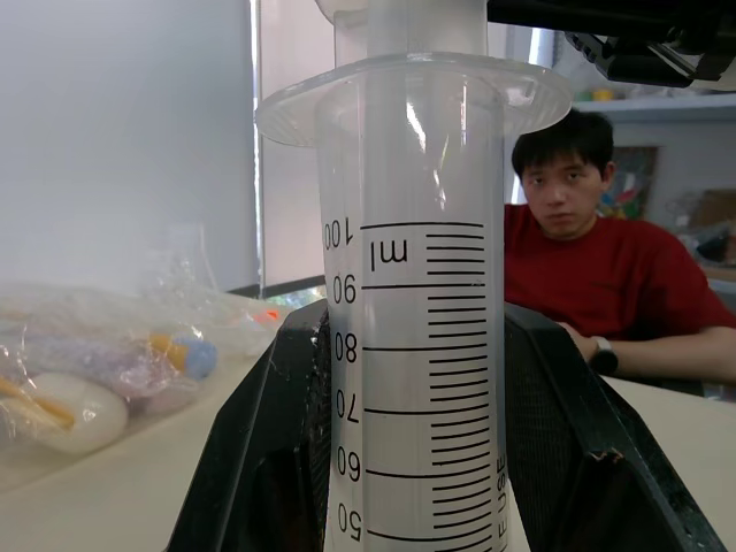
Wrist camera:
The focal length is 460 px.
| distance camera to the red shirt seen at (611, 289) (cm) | 93.3 |
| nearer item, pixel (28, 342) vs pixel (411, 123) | pixel (411, 123) |
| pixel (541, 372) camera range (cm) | 7.1 |
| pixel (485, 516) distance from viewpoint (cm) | 8.4 |
